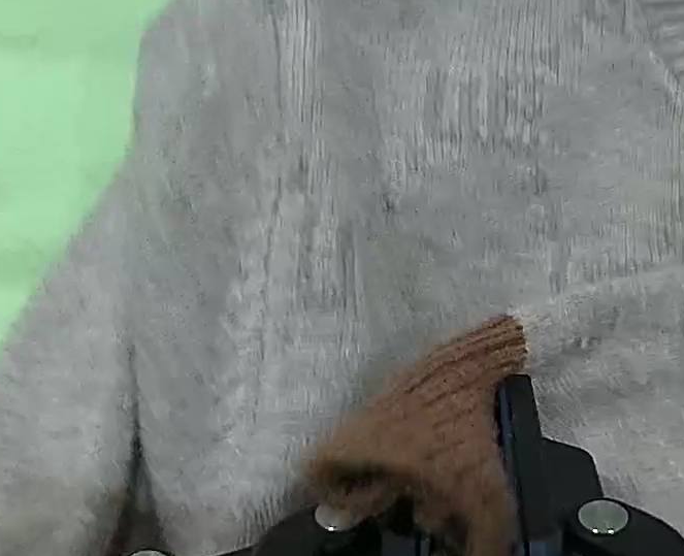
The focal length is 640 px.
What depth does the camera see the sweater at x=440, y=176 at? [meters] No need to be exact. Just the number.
0.16

